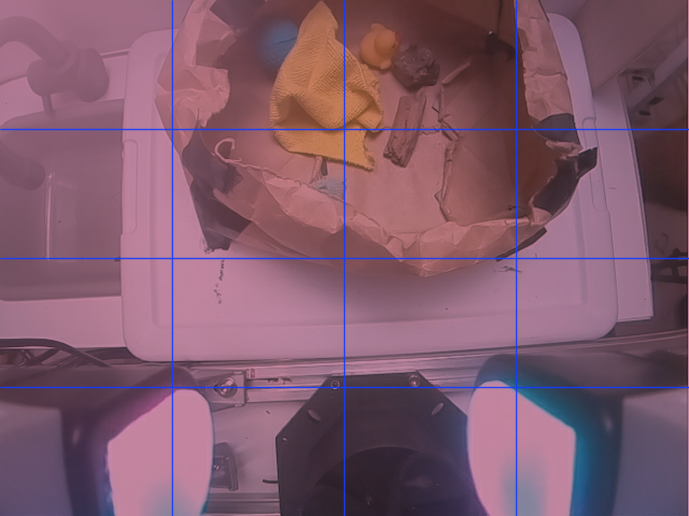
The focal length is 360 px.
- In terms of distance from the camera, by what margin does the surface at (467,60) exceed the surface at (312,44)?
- The surface at (467,60) is farther by 41 millimetres.
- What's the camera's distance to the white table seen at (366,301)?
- Estimated at 282 millimetres.
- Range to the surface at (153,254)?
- Somewhere near 286 millimetres.
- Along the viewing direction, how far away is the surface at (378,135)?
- 291 millimetres.
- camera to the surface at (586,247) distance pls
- Its depth is about 285 millimetres.
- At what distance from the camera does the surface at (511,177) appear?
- Somewhere near 279 millimetres.
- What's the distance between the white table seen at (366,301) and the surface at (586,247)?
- Roughly 191 millimetres in a straight line.
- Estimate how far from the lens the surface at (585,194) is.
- 289 millimetres, roughly.
